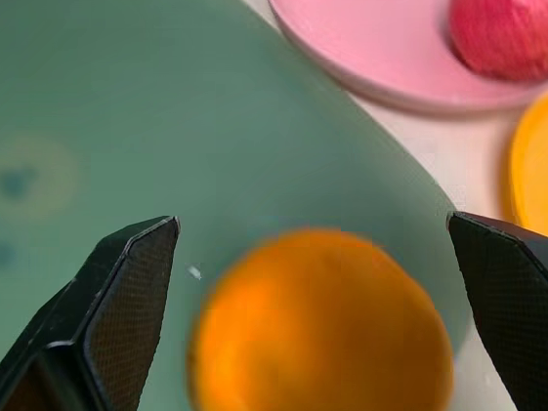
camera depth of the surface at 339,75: 8 inches
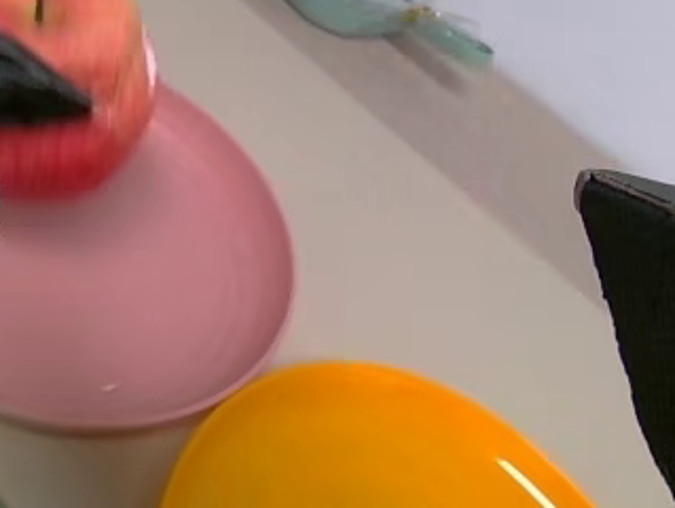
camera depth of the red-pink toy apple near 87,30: 9 inches
